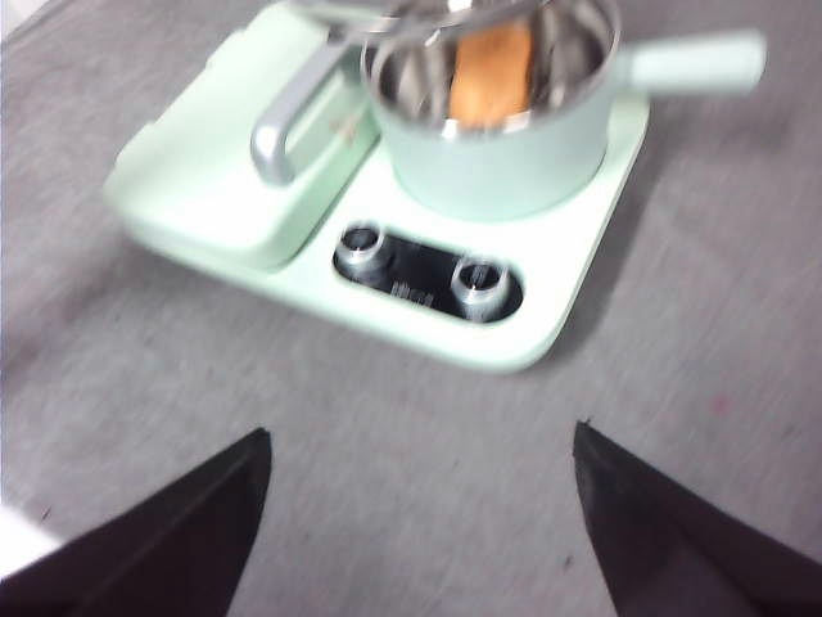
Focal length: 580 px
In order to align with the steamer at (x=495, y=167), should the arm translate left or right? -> right
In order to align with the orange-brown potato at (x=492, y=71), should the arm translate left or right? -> right
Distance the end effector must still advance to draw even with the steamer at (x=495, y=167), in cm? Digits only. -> 24.3
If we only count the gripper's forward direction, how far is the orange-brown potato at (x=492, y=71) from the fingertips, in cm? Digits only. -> 26.9
